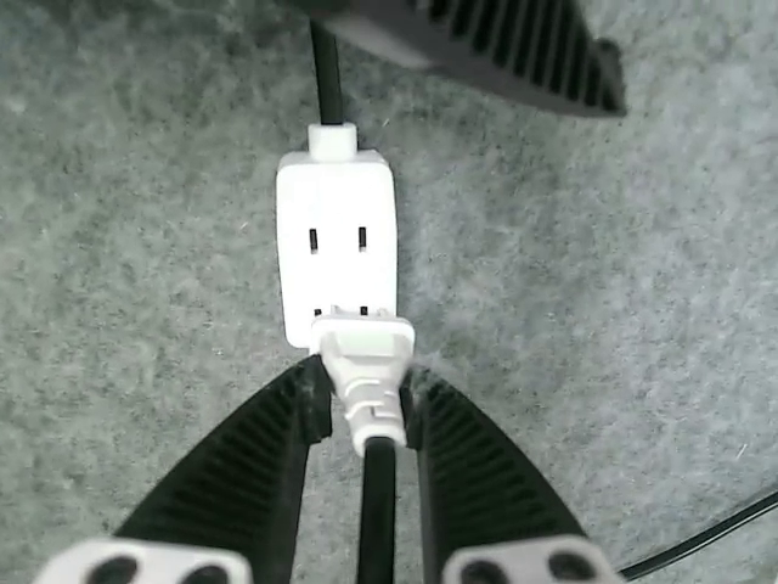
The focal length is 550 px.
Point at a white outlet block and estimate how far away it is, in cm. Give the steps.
Location: (336, 215)
Edges: (277, 238), (395, 232)
Size in the image = sqrt((395 - 277)^2 + (238 - 232)^2) = 118 px
True size ≈ 3.0 cm
Depth = focal length * true size / size in the image = 550 * 3.0 / 118 = 14.0 cm
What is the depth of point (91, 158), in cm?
14.0
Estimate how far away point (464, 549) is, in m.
0.079
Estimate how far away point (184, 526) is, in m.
0.080
